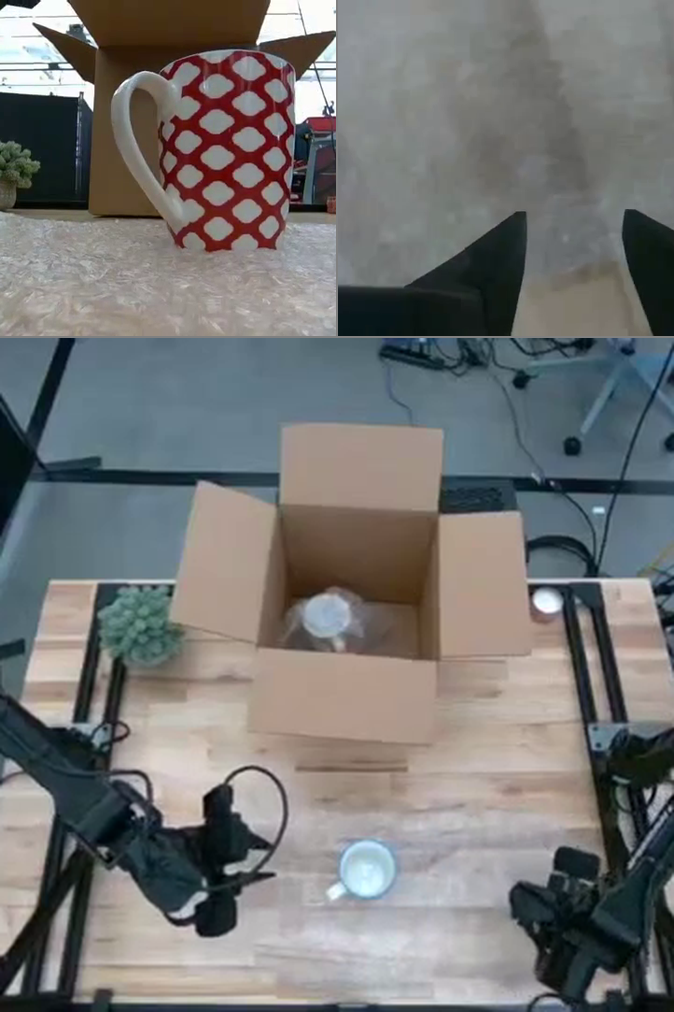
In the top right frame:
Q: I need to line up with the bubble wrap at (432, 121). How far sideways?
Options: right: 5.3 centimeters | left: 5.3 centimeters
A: left: 5.3 centimeters
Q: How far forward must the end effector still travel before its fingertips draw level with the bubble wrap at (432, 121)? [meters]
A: 0.017 meters
